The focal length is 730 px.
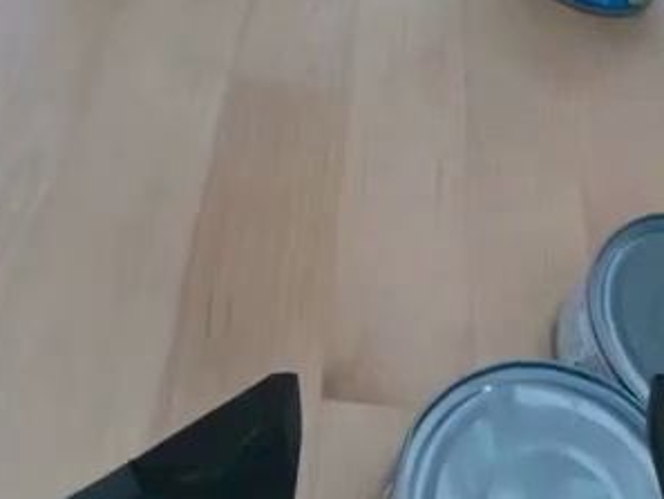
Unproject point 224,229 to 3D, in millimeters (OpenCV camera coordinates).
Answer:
(-35, -6, 246)

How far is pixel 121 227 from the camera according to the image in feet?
0.79

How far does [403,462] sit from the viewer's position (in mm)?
176

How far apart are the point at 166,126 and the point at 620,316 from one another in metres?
0.17

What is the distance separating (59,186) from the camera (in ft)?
0.81

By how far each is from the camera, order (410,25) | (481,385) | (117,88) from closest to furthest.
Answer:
1. (481,385)
2. (117,88)
3. (410,25)

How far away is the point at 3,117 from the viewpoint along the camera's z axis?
260 millimetres

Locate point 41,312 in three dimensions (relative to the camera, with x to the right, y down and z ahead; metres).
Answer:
(-0.084, 0.019, 0.220)

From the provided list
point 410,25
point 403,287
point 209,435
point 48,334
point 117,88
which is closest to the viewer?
point 209,435

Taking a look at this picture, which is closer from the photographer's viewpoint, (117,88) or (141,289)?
(141,289)

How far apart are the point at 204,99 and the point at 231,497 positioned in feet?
0.72

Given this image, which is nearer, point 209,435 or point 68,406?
point 209,435

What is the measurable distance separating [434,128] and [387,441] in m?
0.13

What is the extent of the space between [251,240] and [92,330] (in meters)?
0.06

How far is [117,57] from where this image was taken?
0.932 feet

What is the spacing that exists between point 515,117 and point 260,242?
124 millimetres

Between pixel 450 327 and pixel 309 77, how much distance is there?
0.391 ft

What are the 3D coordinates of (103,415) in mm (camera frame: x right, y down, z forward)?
(-62, 46, 205)

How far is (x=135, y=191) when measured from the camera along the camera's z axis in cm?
25.0

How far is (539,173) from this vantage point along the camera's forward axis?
0.922 ft

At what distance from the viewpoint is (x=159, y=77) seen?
28.2cm

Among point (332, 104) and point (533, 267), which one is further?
point (332, 104)

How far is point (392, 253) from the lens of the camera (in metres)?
0.25
